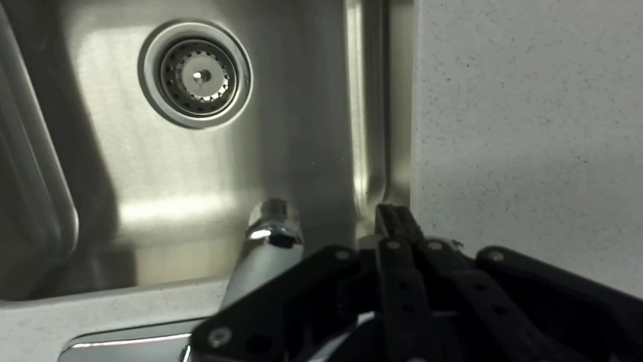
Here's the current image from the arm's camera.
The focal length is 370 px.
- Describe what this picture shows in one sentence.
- A wrist camera looks down on a stainless steel sink with a round drain and a metal faucet, beside a pale speckled countertop, with a black gripper at the bottom edge.
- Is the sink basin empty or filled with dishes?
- Empty
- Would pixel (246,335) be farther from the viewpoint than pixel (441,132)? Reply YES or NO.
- NO.
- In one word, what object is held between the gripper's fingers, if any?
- Nothing
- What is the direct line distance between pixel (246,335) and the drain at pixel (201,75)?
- ~0.390 meters.
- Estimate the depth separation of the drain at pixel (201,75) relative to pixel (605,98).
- ~0.110 meters.
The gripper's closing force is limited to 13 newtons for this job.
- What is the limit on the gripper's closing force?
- 13 newtons
